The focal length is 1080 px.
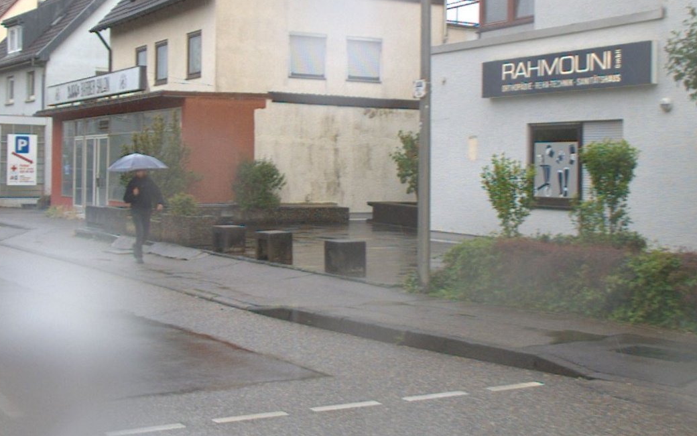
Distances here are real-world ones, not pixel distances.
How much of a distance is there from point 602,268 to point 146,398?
16.8 feet

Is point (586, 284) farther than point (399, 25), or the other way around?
point (399, 25)

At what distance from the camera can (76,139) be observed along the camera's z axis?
34892mm

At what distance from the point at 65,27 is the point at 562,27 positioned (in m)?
32.8

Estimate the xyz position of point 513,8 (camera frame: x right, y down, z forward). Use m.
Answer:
(3.57, -4.31, 23.33)

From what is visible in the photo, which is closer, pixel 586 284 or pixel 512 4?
pixel 586 284

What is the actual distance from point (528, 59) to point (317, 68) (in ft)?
45.9

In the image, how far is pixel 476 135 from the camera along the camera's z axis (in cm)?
1984

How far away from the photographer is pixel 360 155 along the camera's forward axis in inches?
1138

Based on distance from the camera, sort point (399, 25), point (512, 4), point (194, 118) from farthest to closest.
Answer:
point (399, 25)
point (194, 118)
point (512, 4)

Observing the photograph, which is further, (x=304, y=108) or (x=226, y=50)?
(x=226, y=50)

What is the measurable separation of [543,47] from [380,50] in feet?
48.7

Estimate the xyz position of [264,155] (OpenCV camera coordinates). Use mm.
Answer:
(-2146, -1524, 27476)

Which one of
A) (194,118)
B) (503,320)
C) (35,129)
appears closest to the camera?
(503,320)

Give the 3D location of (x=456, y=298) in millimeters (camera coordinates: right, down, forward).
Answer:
(1225, 866, 12469)

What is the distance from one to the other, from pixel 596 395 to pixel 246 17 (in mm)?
24160

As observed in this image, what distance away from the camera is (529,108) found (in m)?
18.5

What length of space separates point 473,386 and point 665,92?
9271 millimetres

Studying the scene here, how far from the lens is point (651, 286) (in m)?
10.4

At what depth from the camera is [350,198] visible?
2882 cm

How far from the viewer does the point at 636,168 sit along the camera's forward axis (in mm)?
14229

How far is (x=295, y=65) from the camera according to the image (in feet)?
102

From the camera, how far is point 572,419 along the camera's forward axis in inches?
276
